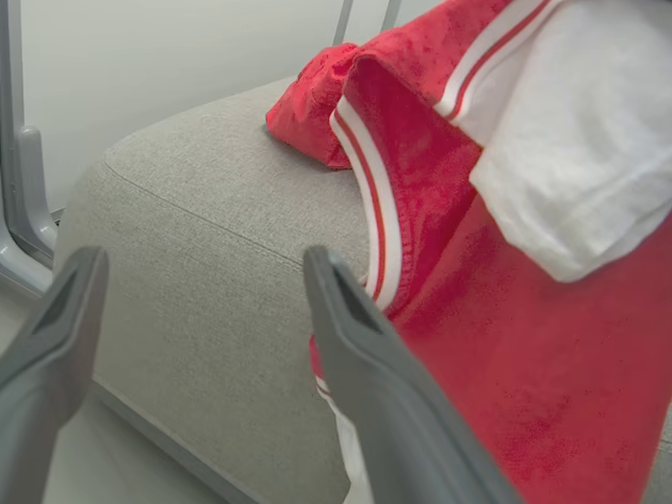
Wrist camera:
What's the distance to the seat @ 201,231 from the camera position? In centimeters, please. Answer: approx. 39.5 centimeters
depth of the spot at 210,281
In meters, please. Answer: approx. 0.388 meters
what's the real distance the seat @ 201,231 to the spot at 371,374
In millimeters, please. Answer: approx. 339 millimeters
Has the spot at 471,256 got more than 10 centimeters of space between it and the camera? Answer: yes
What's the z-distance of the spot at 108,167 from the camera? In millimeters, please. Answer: approx. 442 millimeters
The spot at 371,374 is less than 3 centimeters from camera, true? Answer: no
